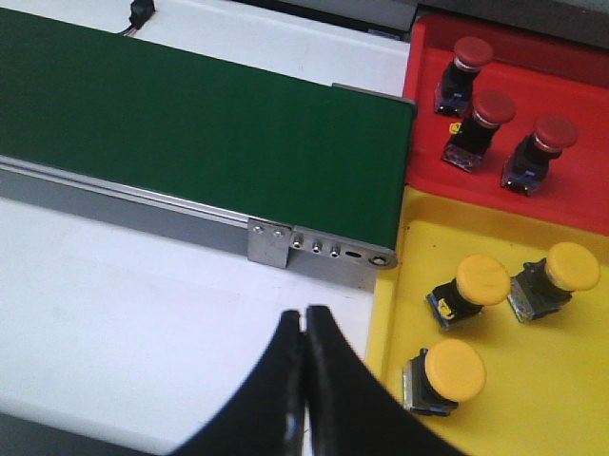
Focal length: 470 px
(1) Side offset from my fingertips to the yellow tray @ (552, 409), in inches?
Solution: Right by 7.3 in.
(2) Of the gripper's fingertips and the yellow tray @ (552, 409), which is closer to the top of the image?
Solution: The gripper's fingertips.
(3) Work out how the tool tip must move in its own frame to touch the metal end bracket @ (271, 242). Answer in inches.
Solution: Left by 1.1 in, down by 3.0 in and forward by 9.3 in.
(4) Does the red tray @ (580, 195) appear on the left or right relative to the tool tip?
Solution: Right.
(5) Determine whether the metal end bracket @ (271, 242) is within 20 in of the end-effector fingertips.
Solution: Yes.
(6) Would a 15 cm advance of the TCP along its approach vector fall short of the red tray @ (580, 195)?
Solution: Yes.
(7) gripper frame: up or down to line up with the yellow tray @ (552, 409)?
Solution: Down.
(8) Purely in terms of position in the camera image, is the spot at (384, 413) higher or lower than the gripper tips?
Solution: Lower.
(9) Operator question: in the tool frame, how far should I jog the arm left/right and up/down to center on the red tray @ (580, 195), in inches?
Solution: Right by 10.6 in and down by 2.8 in.
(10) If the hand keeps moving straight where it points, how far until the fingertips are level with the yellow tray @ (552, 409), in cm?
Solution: 18.7 cm.
